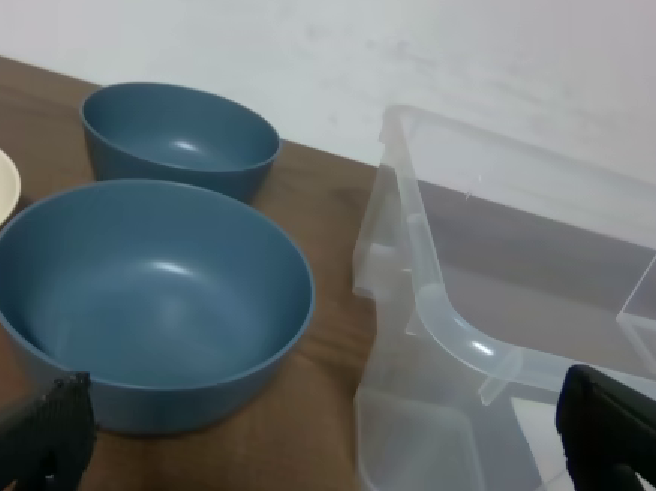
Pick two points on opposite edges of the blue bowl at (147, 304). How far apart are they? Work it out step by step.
Actual size ≈ 16.3 cm
Opposite edges: (8, 223), (275, 372)
Apparent size = sqrt((275 - 8)^2 + (372 - 223)^2) = 306 px
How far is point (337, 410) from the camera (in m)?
0.295
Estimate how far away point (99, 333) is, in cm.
28.9
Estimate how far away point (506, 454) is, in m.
0.191
